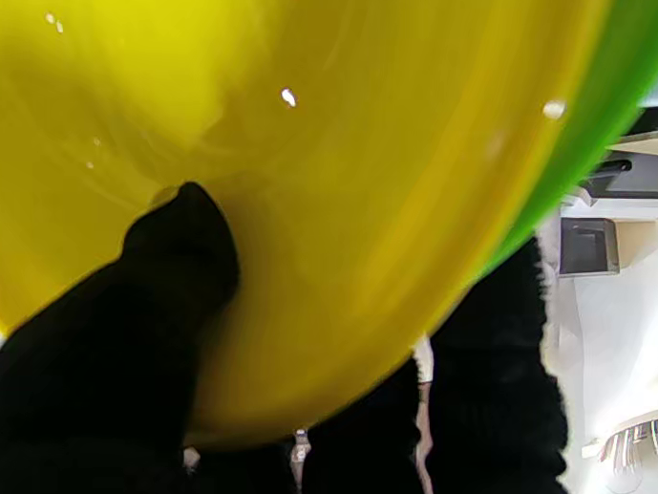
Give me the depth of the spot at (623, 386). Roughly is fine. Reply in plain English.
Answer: About 5 feet.
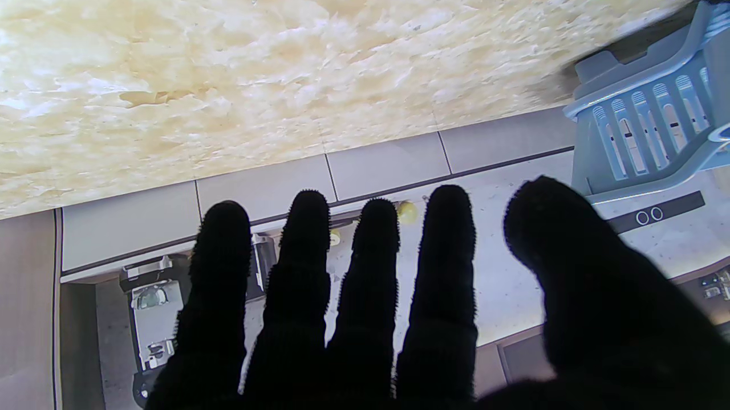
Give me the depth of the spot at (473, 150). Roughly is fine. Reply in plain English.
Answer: About 2 feet.
